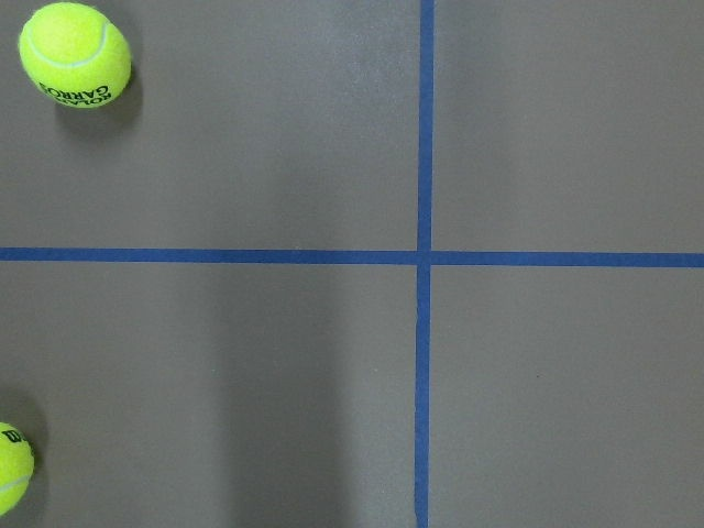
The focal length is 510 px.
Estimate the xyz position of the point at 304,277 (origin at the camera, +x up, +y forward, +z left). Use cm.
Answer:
(-1.2, 37.7, 3.6)

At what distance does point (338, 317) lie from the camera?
0.375 meters

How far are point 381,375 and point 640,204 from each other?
0.740 ft

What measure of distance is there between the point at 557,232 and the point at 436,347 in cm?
12.1

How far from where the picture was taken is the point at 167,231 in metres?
0.383

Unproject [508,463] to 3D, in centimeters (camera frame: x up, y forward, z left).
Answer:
(-14.6, 36.7, -11.3)

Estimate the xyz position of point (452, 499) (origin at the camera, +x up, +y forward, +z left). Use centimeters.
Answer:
(-17.3, 36.8, -7.3)

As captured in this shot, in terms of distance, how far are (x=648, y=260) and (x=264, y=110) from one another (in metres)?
0.302

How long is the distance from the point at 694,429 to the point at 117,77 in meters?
0.480

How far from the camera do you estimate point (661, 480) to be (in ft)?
1.185

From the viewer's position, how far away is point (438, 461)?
1.211 ft

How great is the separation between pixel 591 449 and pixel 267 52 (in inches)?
14.84

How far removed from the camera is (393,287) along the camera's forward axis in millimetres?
374

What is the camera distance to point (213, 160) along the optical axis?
0.383m

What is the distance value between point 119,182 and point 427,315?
0.831 ft

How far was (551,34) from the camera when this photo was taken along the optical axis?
37.3cm

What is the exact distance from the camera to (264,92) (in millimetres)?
383

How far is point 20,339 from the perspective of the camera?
1.267 feet
